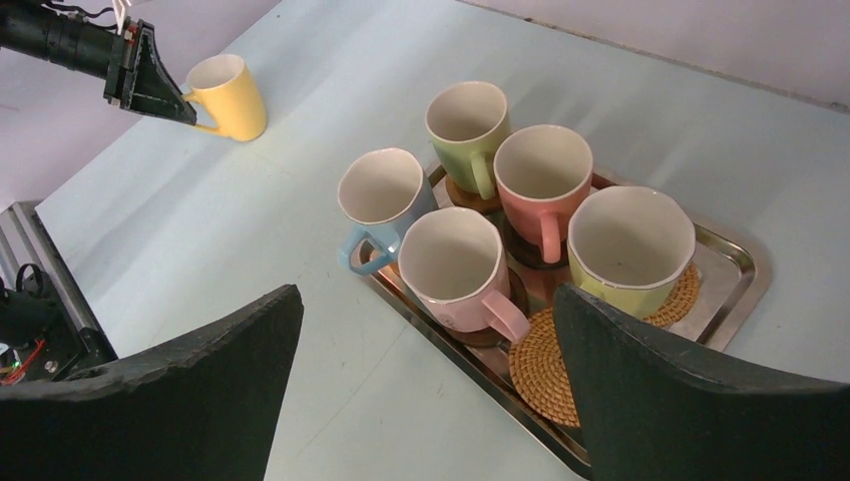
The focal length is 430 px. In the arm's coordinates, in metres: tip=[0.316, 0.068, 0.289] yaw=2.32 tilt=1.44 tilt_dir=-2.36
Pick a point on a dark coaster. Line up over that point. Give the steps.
Dark coaster: at (520, 248)
Spot straight below the gripper: (502, 420)
Gap right in the picture ≈ 0.034 m
Gap up in the picture ≈ 0.165 m
Picture right, in the arm's axes = (cos(yaw), sin(yaw)) = (cos(2.32), sin(2.32)) = (-0.681, 0.732)
Picture up, in the arm's axes = (-sin(yaw), cos(yaw)) = (-0.732, -0.681)
Move = gap right * picture right + gap up * picture up = 0.034 * (-0.681, 0.732) + 0.165 * (-0.732, -0.681) = (-0.144, -0.087) m
Target = tip + move = (0.316, 0.068) + (-0.144, -0.087) = (0.172, -0.019) m
Distance to move = sqrt((-0.144)^2 + (-0.087)^2) = 0.168 m
Lined up before the move (within 0.02 m)? 0.168 >= 0.02, so no
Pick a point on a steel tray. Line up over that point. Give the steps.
Steel tray: at (730, 258)
Spot straight below the gripper: (502, 420)
Gap right in the picture ≈ 0.220 m
Gap up in the picture ≈ 0.130 m
Picture right, in the arm's axes = (cos(yaw), sin(yaw)) = (cos(2.32), sin(2.32)) = (-0.681, 0.732)
Picture up, in the arm's axes = (-sin(yaw), cos(yaw)) = (-0.732, -0.681)
Move = gap right * picture right + gap up * picture up = 0.220 * (-0.681, 0.732) + 0.130 * (-0.732, -0.681) = (-0.245, 0.073) m
Target = tip + move = (0.316, 0.068) + (-0.245, 0.073) = (0.071, 0.141) m
Distance to move = sqrt((-0.245)^2 + 0.073^2) = 0.256 m
Lined up before the move (within 0.02 m)? 0.256 >= 0.02, so no
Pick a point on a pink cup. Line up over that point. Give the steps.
Pink cup: at (544, 157)
Spot straight below the gripper: (502, 420)
Gap right in the picture ≈ 0.066 m
Gap up in the picture ≈ 0.209 m
Picture right, in the arm's axes = (cos(yaw), sin(yaw)) = (cos(2.32), sin(2.32)) = (-0.681, 0.732)
Picture up, in the arm's axes = (-sin(yaw), cos(yaw)) = (-0.732, -0.681)
Move = gap right * picture right + gap up * picture up = 0.066 * (-0.681, 0.732) + 0.209 * (-0.732, -0.681) = (-0.198, -0.094) m
Target = tip + move = (0.316, 0.068) + (-0.198, -0.094) = (0.118, -0.026) m
Distance to move = sqrt((-0.198)^2 + (-0.094)^2) = 0.219 m
Lined up before the move (within 0.02 m)? 0.219 >= 0.02, so no
